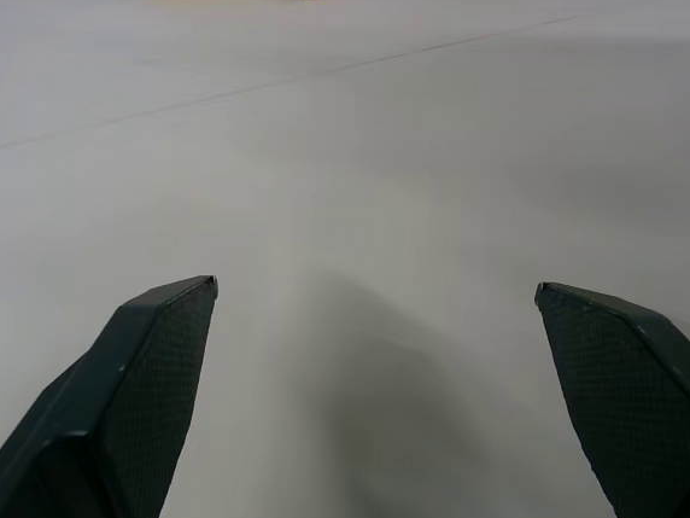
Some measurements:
At what distance from the camera does the point at (644, 454) appear? (Unit: millimeters) No need to be exact. Digits only. 66
camera to the point at (362, 393) distance pls
(Unit: millimeters) No need to be exact. Digits only. 122
I need the actual distance from the point at (612, 384) to the point at (596, 430), not the on-screen one. (Unit: millimeters) No need to be exact. Digits only. 10
Tell me if the point at (612, 384) is beyond 54 mm from the camera. Yes
How far is the point at (163, 478) from me, looking through this camera? (Unit: millimeters) No need to be exact. Digits only. 72
